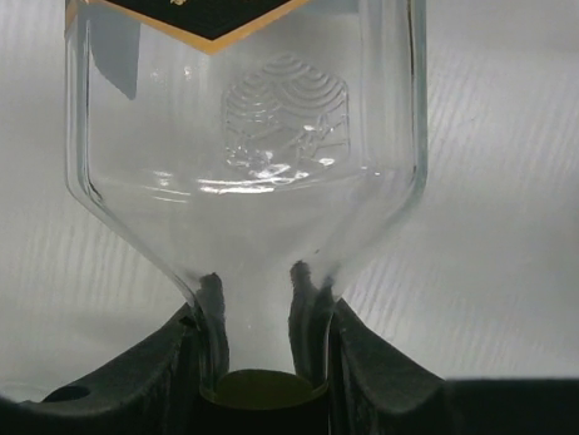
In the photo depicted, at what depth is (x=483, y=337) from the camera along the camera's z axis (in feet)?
0.713

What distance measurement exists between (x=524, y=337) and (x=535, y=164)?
0.253ft

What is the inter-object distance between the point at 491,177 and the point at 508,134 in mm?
18

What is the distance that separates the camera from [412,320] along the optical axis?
215mm

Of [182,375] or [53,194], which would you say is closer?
[182,375]

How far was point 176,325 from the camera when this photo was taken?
112 millimetres

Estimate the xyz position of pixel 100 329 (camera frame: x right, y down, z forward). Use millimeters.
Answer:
(-83, 49, 213)

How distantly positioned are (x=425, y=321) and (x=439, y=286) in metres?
0.017

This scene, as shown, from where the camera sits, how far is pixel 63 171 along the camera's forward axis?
0.658 feet

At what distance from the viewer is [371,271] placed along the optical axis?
8.32 inches

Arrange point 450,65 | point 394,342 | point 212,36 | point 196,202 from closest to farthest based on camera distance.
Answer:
1. point 212,36
2. point 196,202
3. point 450,65
4. point 394,342

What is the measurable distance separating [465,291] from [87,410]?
0.184 metres

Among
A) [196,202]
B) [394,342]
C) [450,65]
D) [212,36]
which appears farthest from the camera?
[394,342]

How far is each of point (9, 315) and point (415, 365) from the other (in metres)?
0.192

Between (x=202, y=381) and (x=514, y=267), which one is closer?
(x=202, y=381)

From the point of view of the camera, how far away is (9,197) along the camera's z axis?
0.202 metres

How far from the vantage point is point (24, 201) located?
0.665 ft

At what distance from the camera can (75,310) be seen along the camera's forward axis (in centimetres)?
21.2

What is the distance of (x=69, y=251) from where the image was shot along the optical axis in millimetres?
207

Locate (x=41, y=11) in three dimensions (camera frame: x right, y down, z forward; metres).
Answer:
(-0.095, -0.079, 0.190)

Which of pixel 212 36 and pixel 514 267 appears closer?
pixel 212 36

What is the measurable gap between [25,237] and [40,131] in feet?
0.148

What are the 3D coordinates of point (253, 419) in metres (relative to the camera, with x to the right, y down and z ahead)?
(-0.007, 0.041, 0.098)
